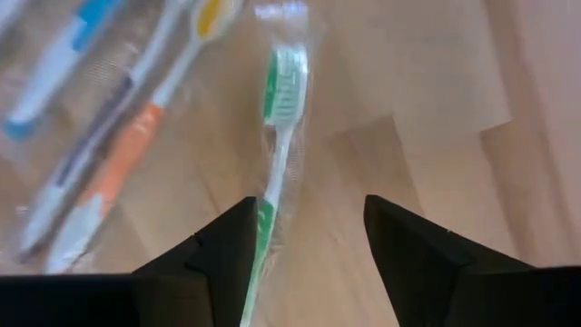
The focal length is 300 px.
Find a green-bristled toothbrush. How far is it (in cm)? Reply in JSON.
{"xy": [287, 81], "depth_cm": 11.8}
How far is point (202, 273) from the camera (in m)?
0.057
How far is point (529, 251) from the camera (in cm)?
13.6
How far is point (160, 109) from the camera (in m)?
0.130
